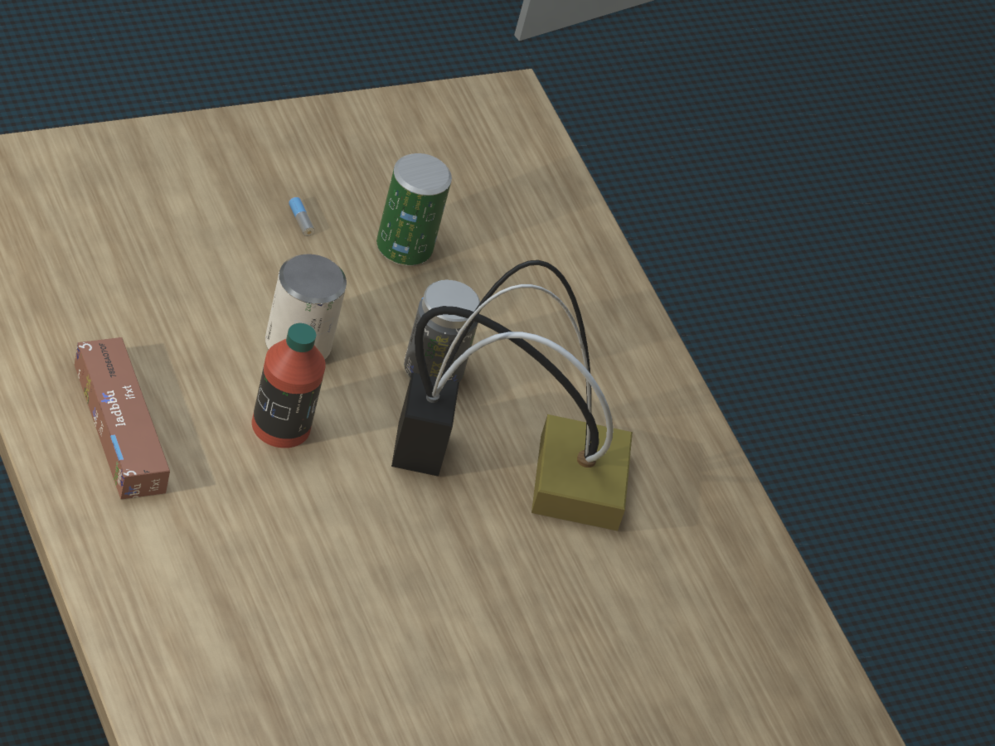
Quick check: how far is the can at (414, 209) from the bottle at (288, 389)? Roughly is fine. Spell it out.
One foot
What's the depth of the box at (122, 418) in this frame? Roughly is fine. Spell it out.
Eleven feet
Along the viewing direction, how far away is the battery at (302, 216)? Roughly is fine. Spell it out.
Twelve feet
Distance of the bottle at (288, 389) from the lens? Roughly is fine. Spell it out.
Eleven feet
How far is the can at (414, 209) from me, looking through this camera? Roughly is fine. Spell it out.
Twelve feet
How far away from the viewer does the spot at pixel (269, 396) sit? Roughly is fine. Spell it out.
Eleven feet
What's the z-distance of the spot at pixel (760, 196) from the camera? Roughly is fine. Spell it out.
Sixteen feet
How far do you reckon the battery at (302, 216) is from the spot at pixel (264, 373)? Roughly is fine. Spell it out.
One foot
